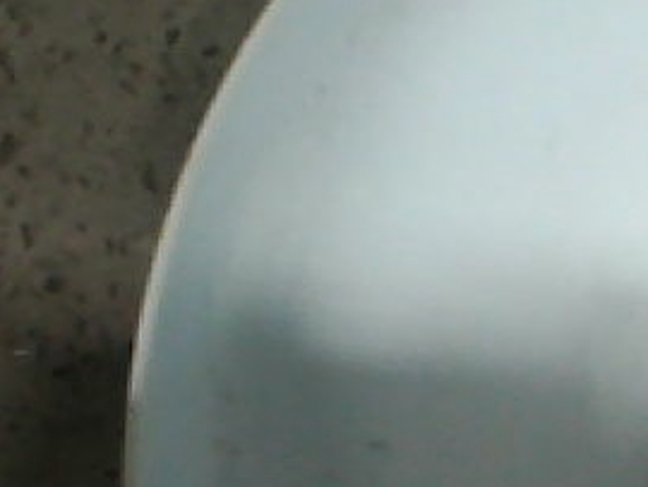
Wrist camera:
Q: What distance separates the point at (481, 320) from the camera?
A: 14.8 cm.
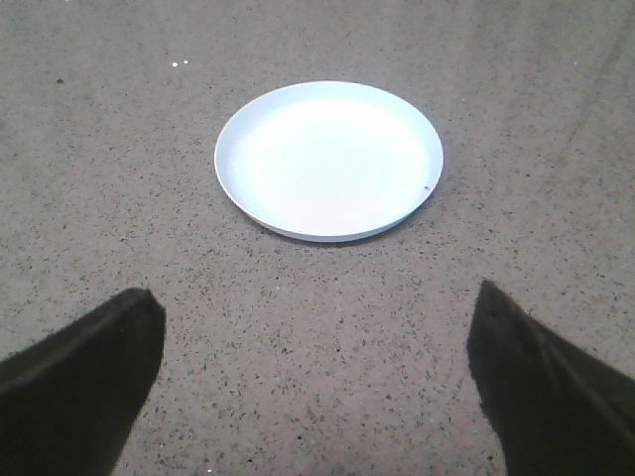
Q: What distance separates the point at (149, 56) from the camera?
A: 52.7 cm.
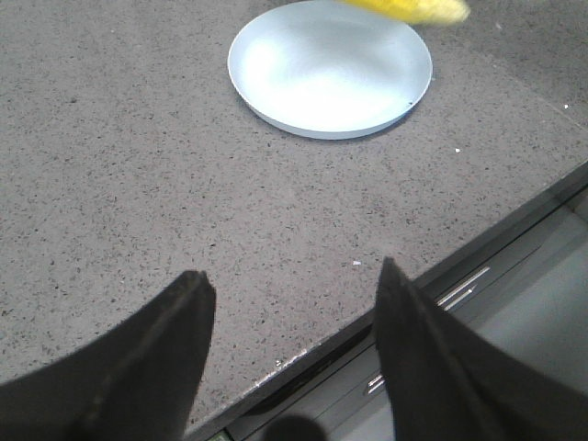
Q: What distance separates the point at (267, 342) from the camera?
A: 28.0 cm.
